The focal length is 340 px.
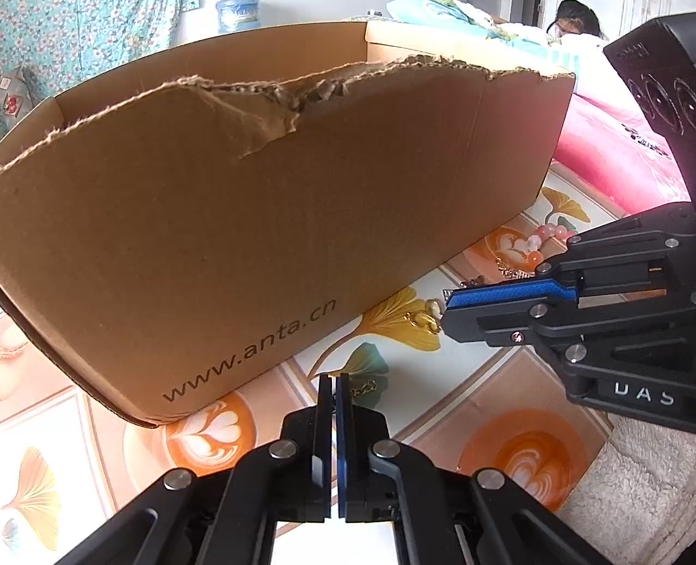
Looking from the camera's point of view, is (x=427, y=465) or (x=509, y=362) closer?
(x=427, y=465)

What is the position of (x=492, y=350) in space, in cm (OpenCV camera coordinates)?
(6.9, 3.1, 14.6)

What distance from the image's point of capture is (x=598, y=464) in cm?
10.3

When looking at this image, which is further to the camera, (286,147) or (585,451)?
(585,451)

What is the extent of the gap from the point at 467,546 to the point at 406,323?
0.109 metres

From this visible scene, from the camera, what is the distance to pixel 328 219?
101mm

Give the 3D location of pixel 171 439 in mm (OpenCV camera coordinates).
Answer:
(-72, 63, 111)

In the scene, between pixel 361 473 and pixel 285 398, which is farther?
pixel 285 398

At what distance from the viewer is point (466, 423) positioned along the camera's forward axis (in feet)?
0.399

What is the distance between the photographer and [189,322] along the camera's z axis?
0.293ft

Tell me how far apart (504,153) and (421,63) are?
89 mm

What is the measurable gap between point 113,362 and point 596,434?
0.195m

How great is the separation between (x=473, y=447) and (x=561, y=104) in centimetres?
20.9

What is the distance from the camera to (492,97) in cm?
11.1

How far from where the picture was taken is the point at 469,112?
0.358ft

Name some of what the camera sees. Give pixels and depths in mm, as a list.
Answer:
- glossy ginkgo-leaf patterned tabletop (494, 391): 131 mm

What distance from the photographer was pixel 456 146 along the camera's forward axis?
11.8 centimetres

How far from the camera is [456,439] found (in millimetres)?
117
